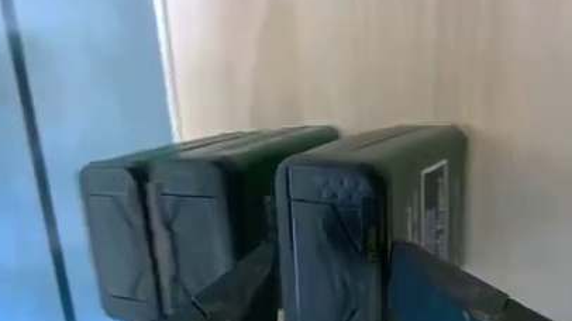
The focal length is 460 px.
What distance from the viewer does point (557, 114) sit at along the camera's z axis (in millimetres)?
156

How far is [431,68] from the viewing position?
0.173 m

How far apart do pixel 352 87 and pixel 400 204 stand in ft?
0.277

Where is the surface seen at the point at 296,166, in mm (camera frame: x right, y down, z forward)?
(3, 2, 113)

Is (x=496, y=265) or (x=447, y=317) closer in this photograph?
(x=447, y=317)

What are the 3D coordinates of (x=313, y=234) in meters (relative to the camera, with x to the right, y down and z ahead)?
(0.007, 0.019, 0.113)

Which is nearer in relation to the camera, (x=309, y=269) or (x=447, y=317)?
(x=447, y=317)

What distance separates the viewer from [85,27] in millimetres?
1510

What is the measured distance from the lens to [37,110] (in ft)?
5.593

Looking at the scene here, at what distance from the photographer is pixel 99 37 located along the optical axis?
149.0 centimetres

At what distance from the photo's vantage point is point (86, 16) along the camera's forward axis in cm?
150.1

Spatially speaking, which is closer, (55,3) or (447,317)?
(447,317)

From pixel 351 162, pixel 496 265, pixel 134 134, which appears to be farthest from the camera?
pixel 134 134

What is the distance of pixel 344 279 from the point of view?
111 millimetres

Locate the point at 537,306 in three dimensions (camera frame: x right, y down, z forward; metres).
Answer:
(0.097, 0.056, 0.169)

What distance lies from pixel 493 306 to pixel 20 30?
194.7cm

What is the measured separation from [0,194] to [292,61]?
2.115 meters

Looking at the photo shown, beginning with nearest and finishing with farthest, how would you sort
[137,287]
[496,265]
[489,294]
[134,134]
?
[489,294] → [137,287] → [496,265] → [134,134]

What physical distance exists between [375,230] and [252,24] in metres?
0.130

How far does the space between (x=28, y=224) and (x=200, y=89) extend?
6.394 ft

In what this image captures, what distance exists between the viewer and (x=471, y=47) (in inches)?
6.49

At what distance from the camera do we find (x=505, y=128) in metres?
0.164

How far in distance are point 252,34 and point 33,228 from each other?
1.966 m
